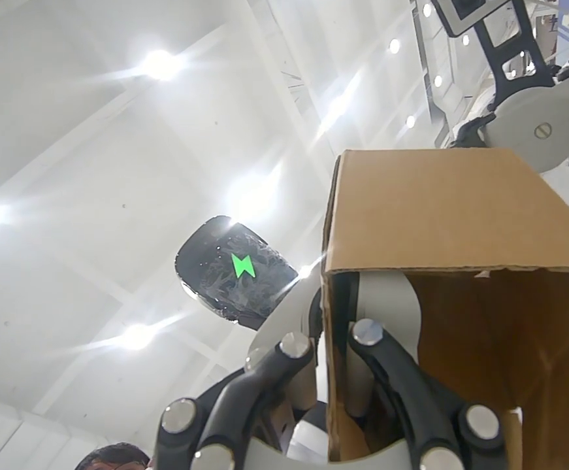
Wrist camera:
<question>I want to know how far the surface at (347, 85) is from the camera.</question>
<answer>Approx. 4.27 metres</answer>
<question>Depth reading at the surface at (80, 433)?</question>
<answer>Approx. 3.80 metres</answer>
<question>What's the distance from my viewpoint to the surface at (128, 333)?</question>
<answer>Approx. 3.62 metres</answer>
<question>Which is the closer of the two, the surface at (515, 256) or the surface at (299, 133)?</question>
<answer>The surface at (515, 256)</answer>
